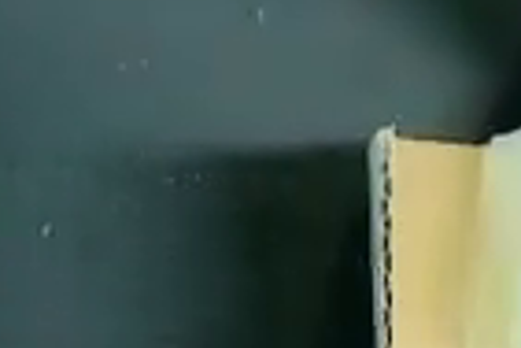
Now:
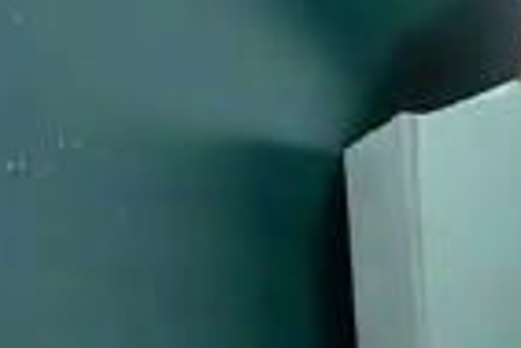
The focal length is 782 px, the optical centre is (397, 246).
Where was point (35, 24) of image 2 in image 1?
[154, 46]
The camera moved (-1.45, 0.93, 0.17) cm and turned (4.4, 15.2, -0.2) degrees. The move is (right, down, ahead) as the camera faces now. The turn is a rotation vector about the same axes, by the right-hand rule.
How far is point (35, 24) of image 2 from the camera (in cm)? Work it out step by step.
Same point in image 1: (154, 46)
Lens distortion: too large to triangulate
Depth ≈ 10.2 cm
